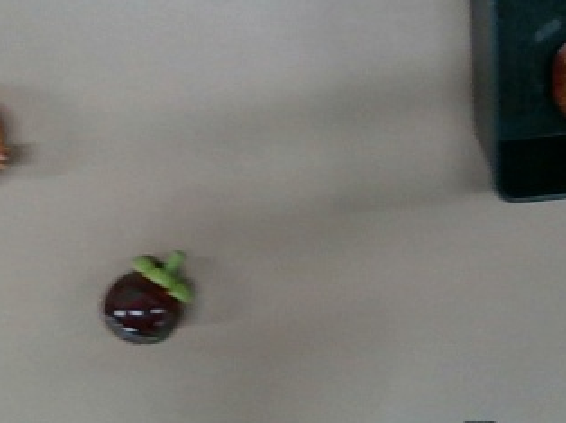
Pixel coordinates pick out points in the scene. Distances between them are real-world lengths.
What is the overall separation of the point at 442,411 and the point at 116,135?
14.14 inches

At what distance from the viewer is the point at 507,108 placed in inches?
20.05

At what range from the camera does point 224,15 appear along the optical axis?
1.608 ft

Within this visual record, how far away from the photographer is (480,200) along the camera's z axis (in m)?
0.54

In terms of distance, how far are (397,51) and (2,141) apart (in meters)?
0.30

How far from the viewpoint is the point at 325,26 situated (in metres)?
0.49

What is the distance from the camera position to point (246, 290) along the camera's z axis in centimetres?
57.2

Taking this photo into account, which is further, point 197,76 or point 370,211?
point 370,211

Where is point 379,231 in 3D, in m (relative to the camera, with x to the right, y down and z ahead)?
(0.076, 0.015, 0.548)

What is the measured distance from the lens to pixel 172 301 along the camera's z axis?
0.53m

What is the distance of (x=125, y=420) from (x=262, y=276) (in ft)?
0.62

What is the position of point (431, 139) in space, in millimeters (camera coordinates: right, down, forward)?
(112, -54, 520)

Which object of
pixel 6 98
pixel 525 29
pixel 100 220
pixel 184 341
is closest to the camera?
pixel 525 29

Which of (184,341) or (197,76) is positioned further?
(184,341)

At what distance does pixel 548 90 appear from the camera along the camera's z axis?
504mm

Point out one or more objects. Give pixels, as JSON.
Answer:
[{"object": "box", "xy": [503, 9]}]

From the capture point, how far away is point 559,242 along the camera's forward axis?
0.55m
